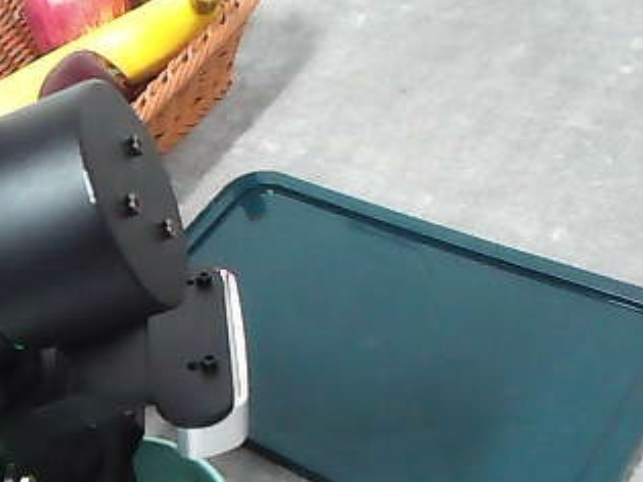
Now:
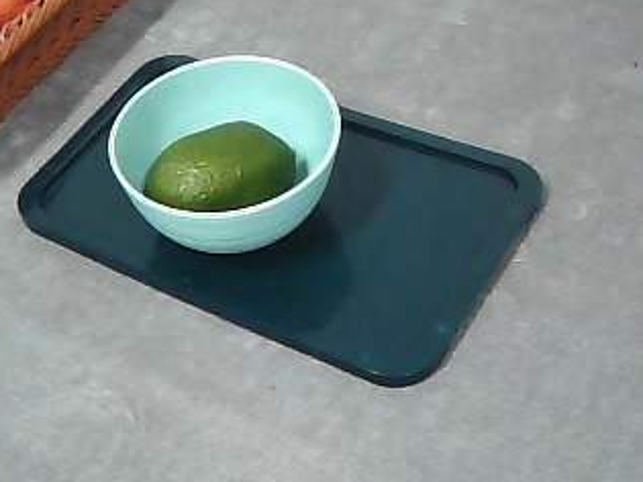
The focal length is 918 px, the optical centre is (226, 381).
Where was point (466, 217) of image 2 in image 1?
[605, 365]
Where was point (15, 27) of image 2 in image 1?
hidden
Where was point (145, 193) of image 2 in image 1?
hidden
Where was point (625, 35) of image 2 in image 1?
out of view
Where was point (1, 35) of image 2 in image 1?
hidden
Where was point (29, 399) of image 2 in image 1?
out of view
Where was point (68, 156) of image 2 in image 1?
hidden
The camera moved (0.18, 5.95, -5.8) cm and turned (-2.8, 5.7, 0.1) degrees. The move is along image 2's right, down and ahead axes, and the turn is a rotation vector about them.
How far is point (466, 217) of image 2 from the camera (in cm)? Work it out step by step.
Match in image 1: (605, 365)
Lens distortion: small
Corrected for the turn = (605, 365) rotated by (2.8, -5.7, -0.1) degrees = (503, 321)
Disparity in y = 321 - 217 = 104 px
Pixels from centre = 321 - 381 = -60 px
Depth = (focal length * move down - pixels from centre * move ahead) / disparity = (918 * 5.95 - (-60) * (-5.8)) / 104 = (5462.1 - 348) / 104 = 5114.1 / 104 = 49.2 cm
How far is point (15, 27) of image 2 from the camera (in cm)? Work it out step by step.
Match in image 1: hidden, so can't triangulate
Depth ~ 53.8 cm
